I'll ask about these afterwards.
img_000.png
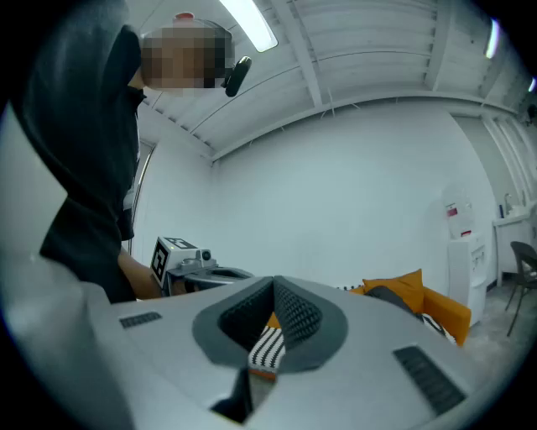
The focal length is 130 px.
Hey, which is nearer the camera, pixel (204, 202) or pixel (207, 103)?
Pixel (207, 103) sits closer.
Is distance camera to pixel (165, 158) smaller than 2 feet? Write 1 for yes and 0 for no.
0
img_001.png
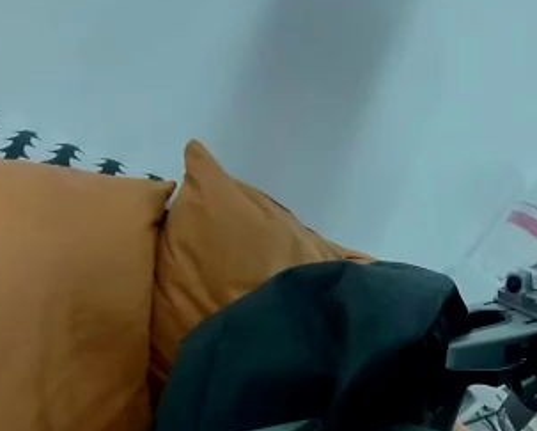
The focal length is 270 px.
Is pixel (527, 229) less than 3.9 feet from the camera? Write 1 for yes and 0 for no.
1
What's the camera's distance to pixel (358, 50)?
Roughly 1.5 feet.
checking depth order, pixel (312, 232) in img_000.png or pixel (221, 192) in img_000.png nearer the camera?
Going with pixel (312, 232) in img_000.png.
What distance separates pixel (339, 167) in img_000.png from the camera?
That's 4.0 feet.
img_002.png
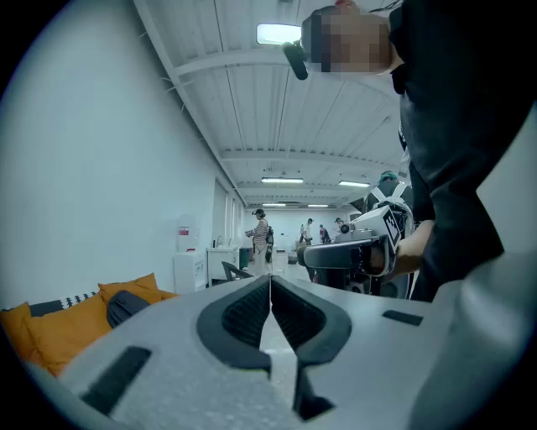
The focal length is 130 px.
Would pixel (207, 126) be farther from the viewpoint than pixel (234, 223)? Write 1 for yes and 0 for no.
0
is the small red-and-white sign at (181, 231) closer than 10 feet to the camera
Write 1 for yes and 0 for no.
1
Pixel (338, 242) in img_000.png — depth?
I'd estimate 3.6 feet.
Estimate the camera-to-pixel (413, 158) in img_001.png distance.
Its depth is about 1.9 feet.
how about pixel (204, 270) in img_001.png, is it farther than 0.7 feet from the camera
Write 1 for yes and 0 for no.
1
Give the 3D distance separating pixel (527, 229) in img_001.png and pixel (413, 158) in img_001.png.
It comes to 1.8 feet.
